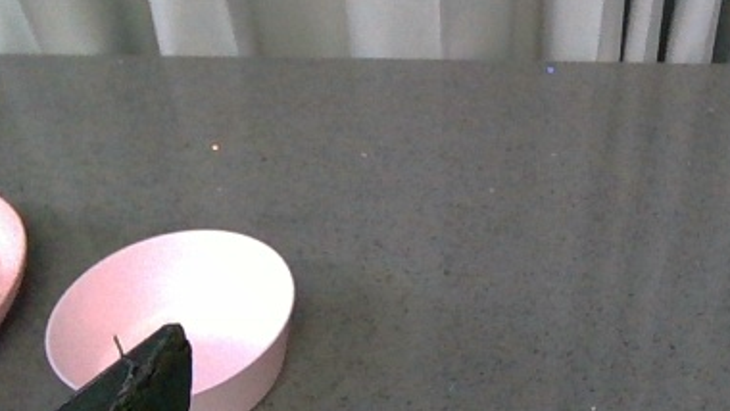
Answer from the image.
Q1. How far to the left or right of where the gripper is pointing is the bowl located at (216,281)?
A1. Left by 14 centimeters

Q2. Find the distance between the bowl located at (216,281) and the camera.
A2. 44 centimeters

